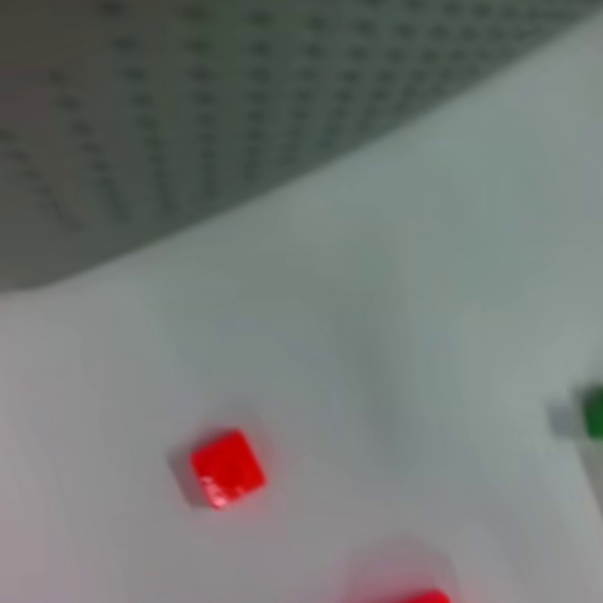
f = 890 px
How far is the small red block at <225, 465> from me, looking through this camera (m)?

about 0.229m

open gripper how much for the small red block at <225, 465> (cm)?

about 1.5cm

